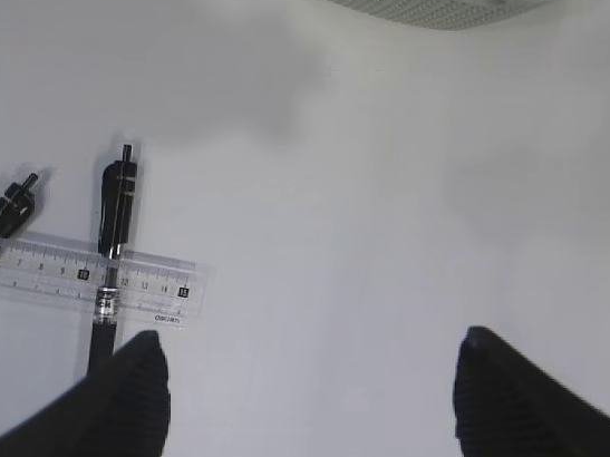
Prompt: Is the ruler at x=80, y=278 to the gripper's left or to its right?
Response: left

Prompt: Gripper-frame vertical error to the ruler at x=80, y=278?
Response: down by 6.6 cm

